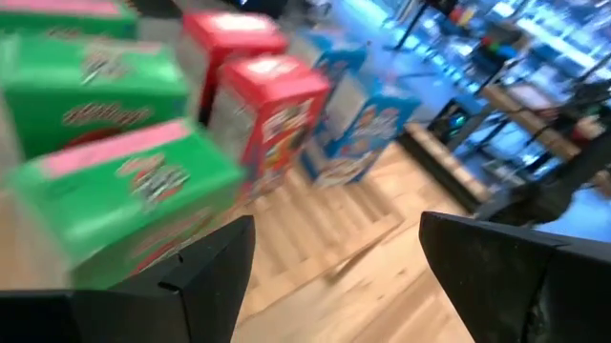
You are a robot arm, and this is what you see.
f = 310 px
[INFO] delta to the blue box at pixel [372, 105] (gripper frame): Right 0.04 metres, up 0.02 metres and forward 0.17 metres.
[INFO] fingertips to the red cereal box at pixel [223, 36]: Left 0.07 metres, up 0.07 metres and forward 0.13 metres.
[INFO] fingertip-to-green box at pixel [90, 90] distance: 0.12 metres.
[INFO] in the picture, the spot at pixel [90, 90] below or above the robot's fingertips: Above.
